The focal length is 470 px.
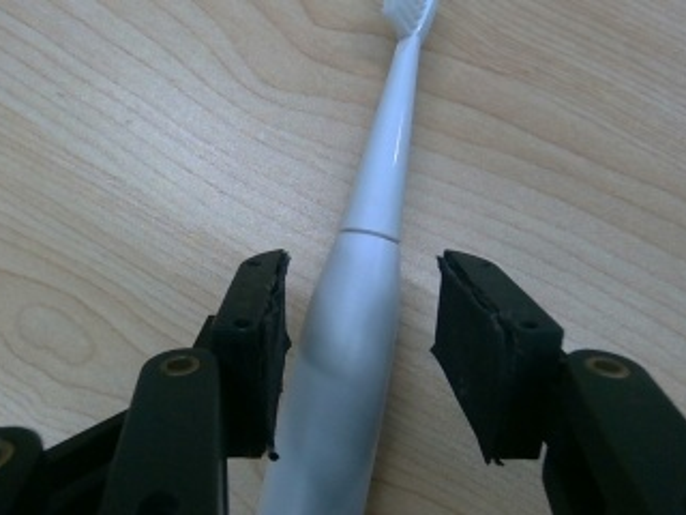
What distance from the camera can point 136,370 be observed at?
0.415 feet

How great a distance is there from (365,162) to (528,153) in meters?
0.050

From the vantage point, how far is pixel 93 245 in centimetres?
13.1

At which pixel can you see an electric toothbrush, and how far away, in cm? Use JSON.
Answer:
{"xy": [363, 290], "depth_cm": 9.3}

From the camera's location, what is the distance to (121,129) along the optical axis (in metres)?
0.137

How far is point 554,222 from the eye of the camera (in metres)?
0.134

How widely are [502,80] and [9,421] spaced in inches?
6.74

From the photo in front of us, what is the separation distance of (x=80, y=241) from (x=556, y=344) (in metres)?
0.125

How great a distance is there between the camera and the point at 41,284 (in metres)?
0.130

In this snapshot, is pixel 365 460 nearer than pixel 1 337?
Yes

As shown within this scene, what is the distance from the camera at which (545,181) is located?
0.136m

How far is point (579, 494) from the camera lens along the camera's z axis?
2.53 inches

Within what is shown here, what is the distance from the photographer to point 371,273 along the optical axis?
0.307ft

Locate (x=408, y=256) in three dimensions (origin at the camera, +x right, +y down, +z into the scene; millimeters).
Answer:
(18, 0, 132)

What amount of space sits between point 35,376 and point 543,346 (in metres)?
0.130

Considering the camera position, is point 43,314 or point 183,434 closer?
point 183,434

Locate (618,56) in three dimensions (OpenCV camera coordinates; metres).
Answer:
(0.082, -0.060, 0.142)

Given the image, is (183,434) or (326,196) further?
(326,196)
